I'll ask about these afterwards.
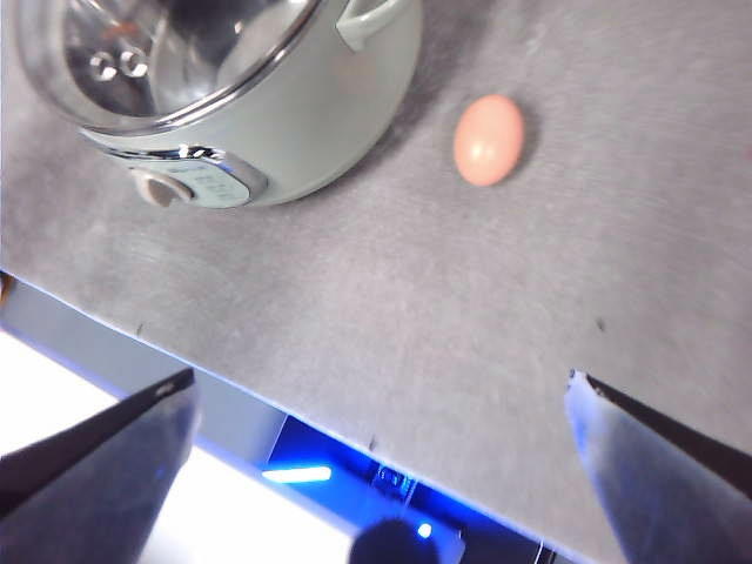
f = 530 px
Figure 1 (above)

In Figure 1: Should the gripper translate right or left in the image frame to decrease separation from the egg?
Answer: right
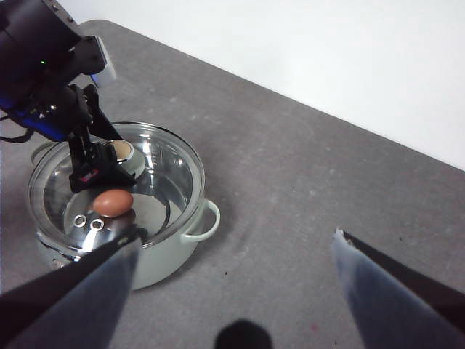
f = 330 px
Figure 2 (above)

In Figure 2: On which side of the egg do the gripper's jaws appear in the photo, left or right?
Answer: right
